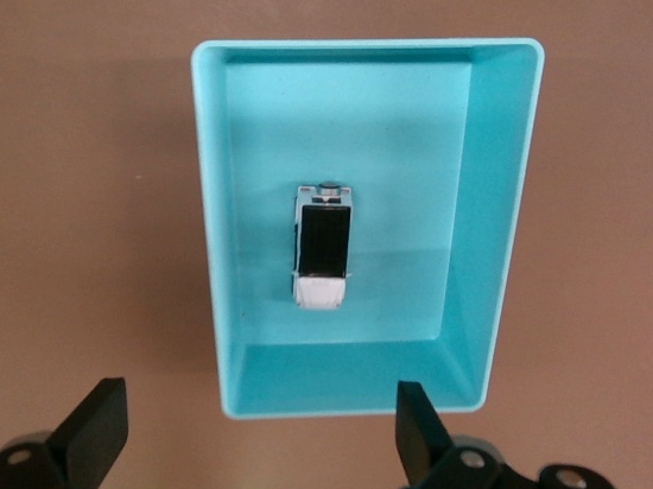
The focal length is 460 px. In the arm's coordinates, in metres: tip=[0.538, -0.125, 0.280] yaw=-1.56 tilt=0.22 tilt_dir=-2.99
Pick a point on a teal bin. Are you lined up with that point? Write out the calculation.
Teal bin: at (420, 124)
Going straight down, the gripper lands at: (271, 188)
Error right in the picture ≈ 0.139 m
Error up in the picture ≈ 0.060 m
Picture right, in the arm's axes = (cos(yaw), sin(yaw)) = (cos(-1.56), sin(-1.56)) = (0.011, -1.000)
Picture up, in the arm's axes = (-sin(yaw), cos(yaw)) = (1.000, 0.011)
Move = error right * picture right + error up * picture up = 0.139 * (0.011, -1.000) + 0.060 * (1.000, 0.011) = (0.062, -0.138) m
Target = tip + move = (0.538, -0.125) + (0.062, -0.138) = (0.600, -0.263) m
Length of the move = sqrt(0.062^2 + (-0.138)^2) = 0.151 m
Lined up (within 0.02 m)? 0.151 >= 0.02, so no
